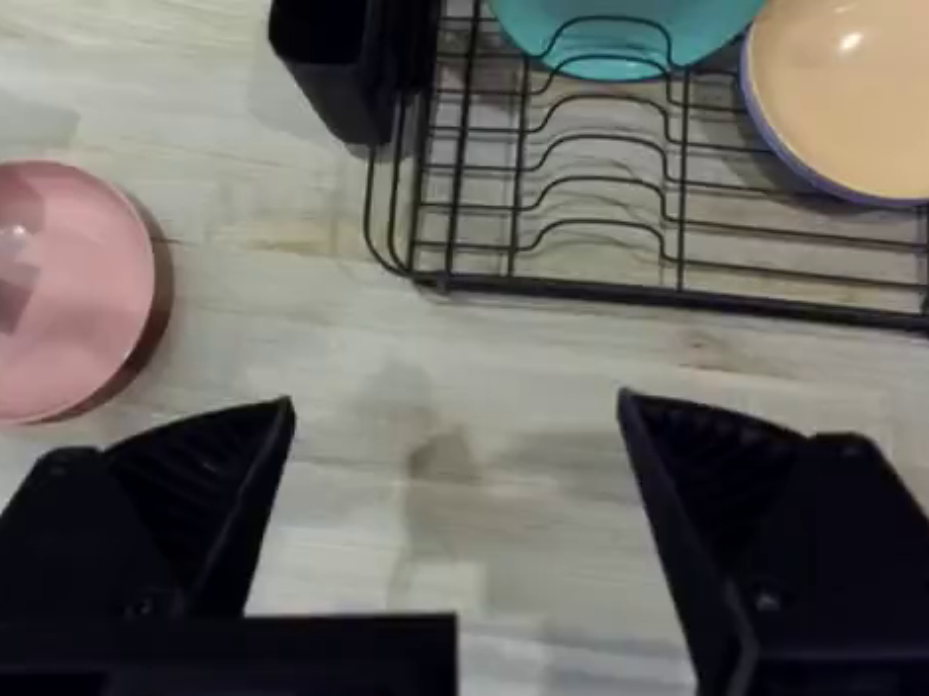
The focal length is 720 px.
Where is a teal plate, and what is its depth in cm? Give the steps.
Position in the image: (597, 48)
Edges: (512, 40), (730, 40)
Span in the image = 730 - 512 = 218 px
Physical span ≈ 14.0 cm
Distance from the camera = focal length · physical span / span in the image = 720 · 14.0 / 218 = 46.2 cm
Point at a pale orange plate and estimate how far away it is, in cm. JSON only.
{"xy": [892, 82], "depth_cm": 46.9}
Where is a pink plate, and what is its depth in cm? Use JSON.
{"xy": [12, 362], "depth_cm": 48.3}
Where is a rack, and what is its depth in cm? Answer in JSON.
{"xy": [570, 188], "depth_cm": 49.4}
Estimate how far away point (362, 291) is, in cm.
48.5
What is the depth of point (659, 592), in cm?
44.5
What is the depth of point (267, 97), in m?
0.511
